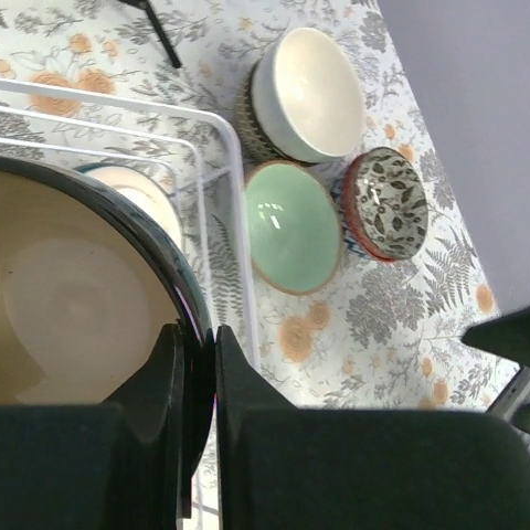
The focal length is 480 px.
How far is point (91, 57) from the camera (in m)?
0.41
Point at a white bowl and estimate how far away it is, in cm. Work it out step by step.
Pixel: (306, 87)
Endpoints: (285, 34), (327, 160)
Size in the image = √((327 − 285)² + (160 − 34)²) = 133 px
Physical size ≈ 11.1 cm
Distance = focal length × physical size / size in the image = 480 × 11.1 / 133 = 40.1 cm
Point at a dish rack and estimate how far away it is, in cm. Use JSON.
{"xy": [186, 166], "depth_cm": 44.2}
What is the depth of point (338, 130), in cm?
42.7
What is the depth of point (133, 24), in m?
0.44
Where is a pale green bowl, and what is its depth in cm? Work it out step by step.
Pixel: (294, 225)
Endpoints: (288, 162), (299, 294)
Size in the image = √((299 − 288)² + (294 − 162)²) = 132 px
Physical size ≈ 11.9 cm
Distance = focal length × physical size / size in the image = 480 × 11.9 / 132 = 43.3 cm
